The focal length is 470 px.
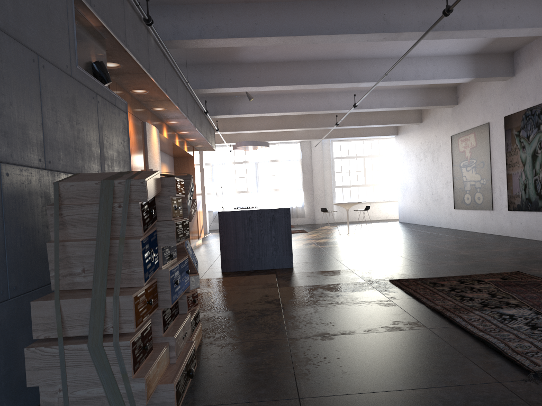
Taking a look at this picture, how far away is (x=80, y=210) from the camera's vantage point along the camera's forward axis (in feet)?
7.80

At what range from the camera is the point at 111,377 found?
210 centimetres

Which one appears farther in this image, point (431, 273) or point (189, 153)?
point (189, 153)

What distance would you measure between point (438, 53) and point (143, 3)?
602cm

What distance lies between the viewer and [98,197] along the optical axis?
7.89 feet

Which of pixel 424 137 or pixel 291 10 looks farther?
pixel 424 137

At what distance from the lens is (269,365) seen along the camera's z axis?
3.04 metres

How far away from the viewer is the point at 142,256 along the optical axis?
2387 millimetres

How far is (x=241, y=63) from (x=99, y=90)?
6.13 metres

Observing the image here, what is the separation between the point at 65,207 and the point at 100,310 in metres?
0.59

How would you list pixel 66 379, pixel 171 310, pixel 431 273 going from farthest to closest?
pixel 431 273 → pixel 171 310 → pixel 66 379

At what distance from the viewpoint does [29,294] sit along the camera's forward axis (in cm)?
258

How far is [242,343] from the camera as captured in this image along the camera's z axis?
3.55 metres

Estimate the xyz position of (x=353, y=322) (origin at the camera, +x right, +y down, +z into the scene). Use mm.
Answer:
(535, 926, 3980)

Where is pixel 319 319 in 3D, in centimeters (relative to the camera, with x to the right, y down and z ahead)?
(26, 94, 413)

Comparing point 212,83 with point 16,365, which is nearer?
point 16,365

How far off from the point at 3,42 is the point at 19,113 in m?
0.37

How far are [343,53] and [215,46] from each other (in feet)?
10.6

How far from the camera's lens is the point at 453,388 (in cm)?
252

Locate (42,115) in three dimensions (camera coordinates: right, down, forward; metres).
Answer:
(-1.51, -0.59, 2.85)

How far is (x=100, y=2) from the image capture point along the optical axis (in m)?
4.06

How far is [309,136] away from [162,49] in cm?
1201

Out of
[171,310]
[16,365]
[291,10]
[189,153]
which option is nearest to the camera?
[16,365]
